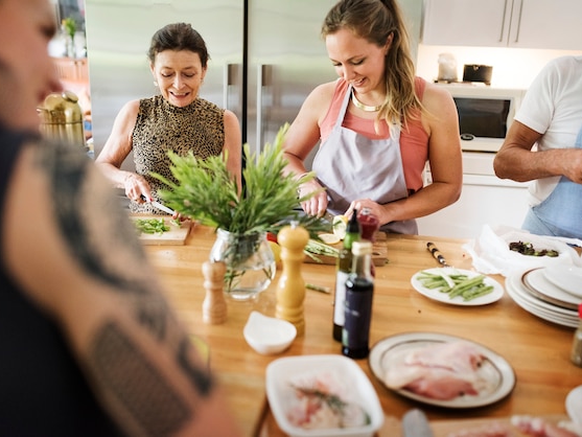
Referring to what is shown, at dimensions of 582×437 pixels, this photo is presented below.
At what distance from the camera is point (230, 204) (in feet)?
4.11

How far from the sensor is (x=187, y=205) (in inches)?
49.2

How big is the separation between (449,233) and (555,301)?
2311 mm

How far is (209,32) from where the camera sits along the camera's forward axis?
10.4 feet

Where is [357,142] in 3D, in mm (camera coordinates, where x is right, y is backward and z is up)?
(245, -1988, 278)

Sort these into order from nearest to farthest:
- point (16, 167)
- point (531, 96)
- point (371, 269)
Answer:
point (16, 167)
point (371, 269)
point (531, 96)

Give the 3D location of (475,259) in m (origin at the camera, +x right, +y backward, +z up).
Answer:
(0.54, -1.57, -0.12)

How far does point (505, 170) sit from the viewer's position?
214 centimetres

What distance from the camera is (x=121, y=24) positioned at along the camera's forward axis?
3235 mm

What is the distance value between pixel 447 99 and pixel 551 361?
113 centimetres

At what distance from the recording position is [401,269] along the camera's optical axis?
1.53 m

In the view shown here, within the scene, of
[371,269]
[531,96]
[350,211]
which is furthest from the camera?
[531,96]

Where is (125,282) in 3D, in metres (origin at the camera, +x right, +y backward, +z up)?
(-0.14, -0.46, -0.05)

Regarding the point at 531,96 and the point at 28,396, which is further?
the point at 531,96

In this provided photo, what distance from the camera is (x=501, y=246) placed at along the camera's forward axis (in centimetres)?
159

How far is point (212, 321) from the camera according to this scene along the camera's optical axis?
1178 millimetres

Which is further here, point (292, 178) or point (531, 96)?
point (531, 96)

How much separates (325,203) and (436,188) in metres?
0.45

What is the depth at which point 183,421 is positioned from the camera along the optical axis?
473 millimetres

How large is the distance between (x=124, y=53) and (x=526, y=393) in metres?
3.00

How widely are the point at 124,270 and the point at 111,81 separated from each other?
314 cm

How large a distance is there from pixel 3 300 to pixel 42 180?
110 millimetres
